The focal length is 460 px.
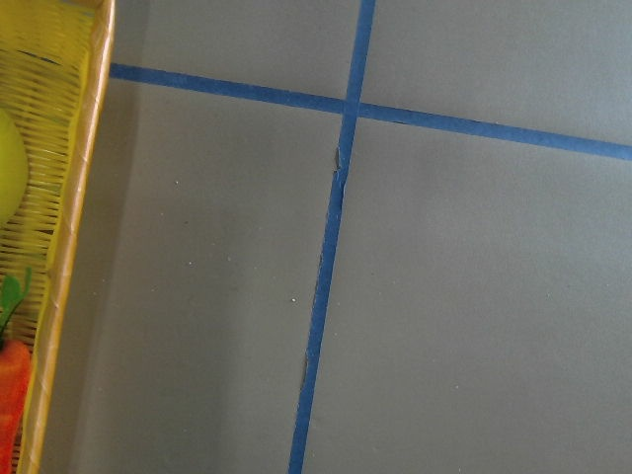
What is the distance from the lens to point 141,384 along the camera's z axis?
32.3 cm

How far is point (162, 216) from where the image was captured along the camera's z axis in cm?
31.6

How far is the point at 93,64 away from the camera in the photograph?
0.816 feet

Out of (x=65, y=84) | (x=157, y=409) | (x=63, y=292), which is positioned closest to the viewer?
(x=63, y=292)

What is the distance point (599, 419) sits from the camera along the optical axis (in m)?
0.340

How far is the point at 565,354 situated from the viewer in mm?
336

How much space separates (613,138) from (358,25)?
0.199 m

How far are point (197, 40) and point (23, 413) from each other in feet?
0.876

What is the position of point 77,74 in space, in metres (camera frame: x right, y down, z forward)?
(-0.157, -0.105, 0.298)

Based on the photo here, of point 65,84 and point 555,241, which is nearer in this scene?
point 65,84

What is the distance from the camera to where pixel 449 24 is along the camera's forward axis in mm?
318

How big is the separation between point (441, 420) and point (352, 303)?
0.110m

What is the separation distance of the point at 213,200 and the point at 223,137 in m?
0.044

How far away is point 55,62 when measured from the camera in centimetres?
29.7

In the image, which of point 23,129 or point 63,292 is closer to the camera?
point 63,292

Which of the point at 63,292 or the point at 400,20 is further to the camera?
the point at 400,20

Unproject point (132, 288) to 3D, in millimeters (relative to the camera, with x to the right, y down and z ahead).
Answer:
(-128, 37, 318)

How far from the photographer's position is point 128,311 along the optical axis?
0.319 meters

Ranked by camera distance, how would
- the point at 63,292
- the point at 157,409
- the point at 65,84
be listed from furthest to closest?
the point at 157,409
the point at 65,84
the point at 63,292

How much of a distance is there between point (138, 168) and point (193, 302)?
0.100m

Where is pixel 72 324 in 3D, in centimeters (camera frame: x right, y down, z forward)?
(-17.0, 6.2, 31.8)

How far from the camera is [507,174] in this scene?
0.326m

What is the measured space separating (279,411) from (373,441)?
0.073m
